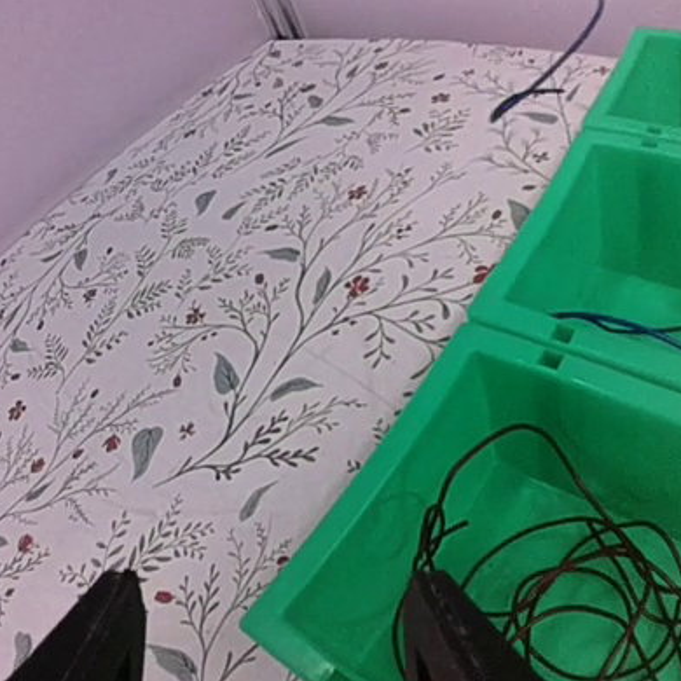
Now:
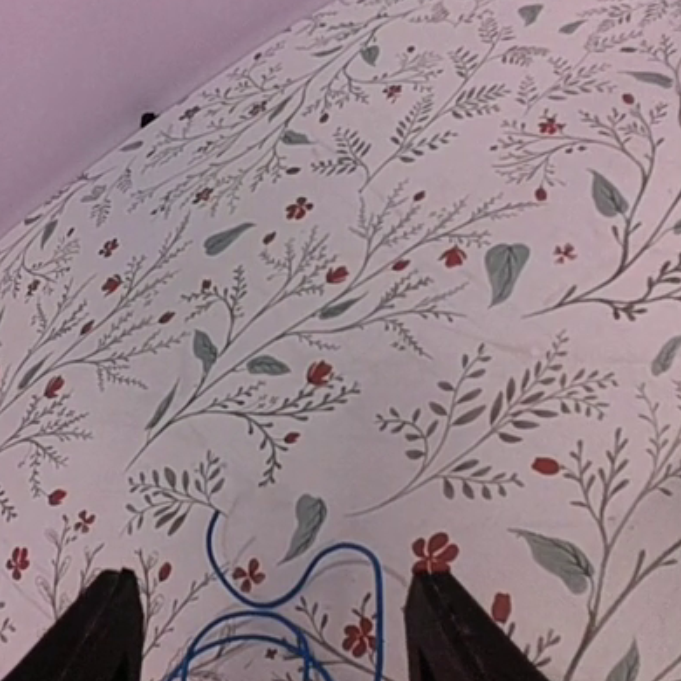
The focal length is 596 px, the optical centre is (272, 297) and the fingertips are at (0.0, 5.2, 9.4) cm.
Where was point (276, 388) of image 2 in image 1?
[0, 557]
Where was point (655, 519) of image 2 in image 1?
[238, 628]
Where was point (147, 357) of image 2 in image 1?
out of view
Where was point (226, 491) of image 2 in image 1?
out of view
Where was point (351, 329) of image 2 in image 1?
[45, 507]
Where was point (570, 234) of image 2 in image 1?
[193, 414]
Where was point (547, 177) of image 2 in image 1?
[184, 365]
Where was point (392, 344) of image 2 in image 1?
[69, 517]
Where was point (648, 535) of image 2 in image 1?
[234, 640]
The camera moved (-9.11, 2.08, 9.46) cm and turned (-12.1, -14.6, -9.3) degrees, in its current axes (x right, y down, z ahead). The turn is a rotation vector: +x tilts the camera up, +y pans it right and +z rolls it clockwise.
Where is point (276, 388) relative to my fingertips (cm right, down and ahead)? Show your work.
In image 1: (0, 557)
Lens distortion: too large to triangulate
Depth by eye ≈ 25.3 cm
Right of the camera = (x − centre x) × depth ÷ focal length = (276 − 272) × 25.3 ÷ 596 = 0.2 cm
Down from the camera = (y − centre y) × depth ÷ focal length = (388 − 297) × 25.3 ÷ 596 = 3.9 cm
From the fingertips = (right, down, depth) − fingertips = (0.2, 3.9, 25.3) − (0.0, 5.2, 9.4) = (0.2, -1.3, 15.9) cm
Between the fingers? no
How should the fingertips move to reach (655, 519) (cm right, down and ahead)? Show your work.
In image 1: (238, 628)
Lens distortion: too large to triangulate
Depth by eye ≈ 15.0 cm
Right of the camera ≈ 11.9 cm
Down from the camera ≈ 6.9 cm
From the fingertips = (right, down, depth) − fingertips = (11.9, 6.9, 15.0) − (0.0, 5.2, 9.4) = (11.9, 1.7, 5.6) cm
Between the fingers? no
